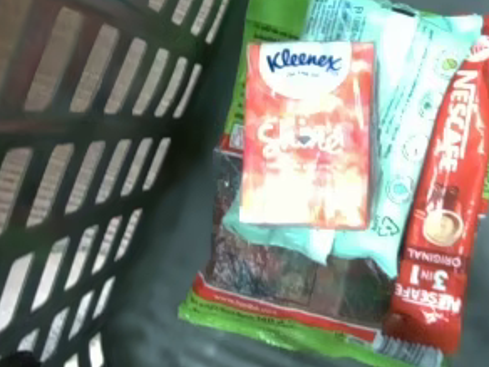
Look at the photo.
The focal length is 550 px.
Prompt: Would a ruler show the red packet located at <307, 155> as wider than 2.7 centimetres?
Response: yep

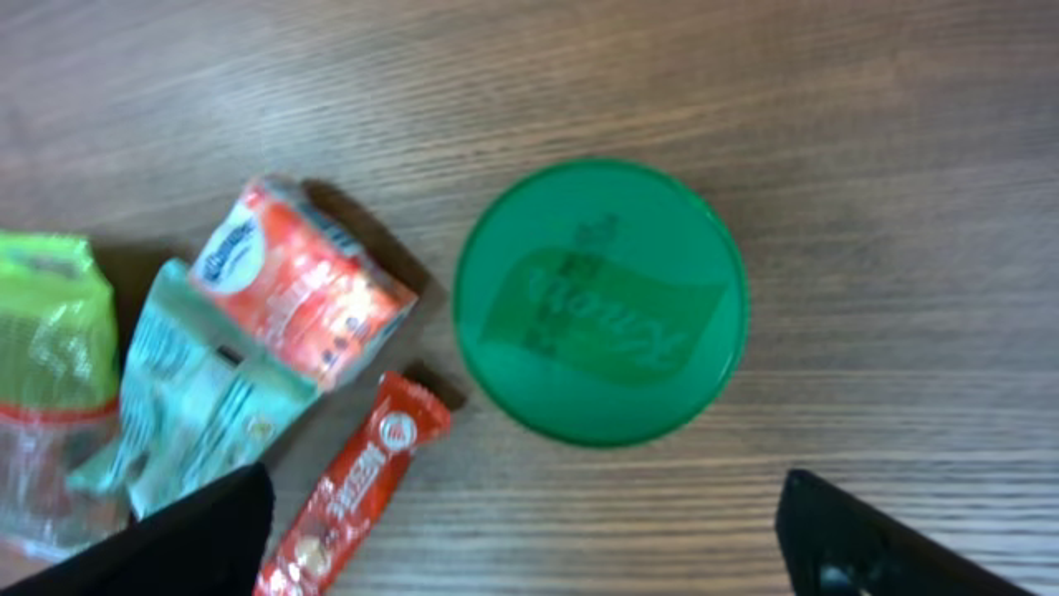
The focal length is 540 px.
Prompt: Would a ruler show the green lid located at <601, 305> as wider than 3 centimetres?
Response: yep

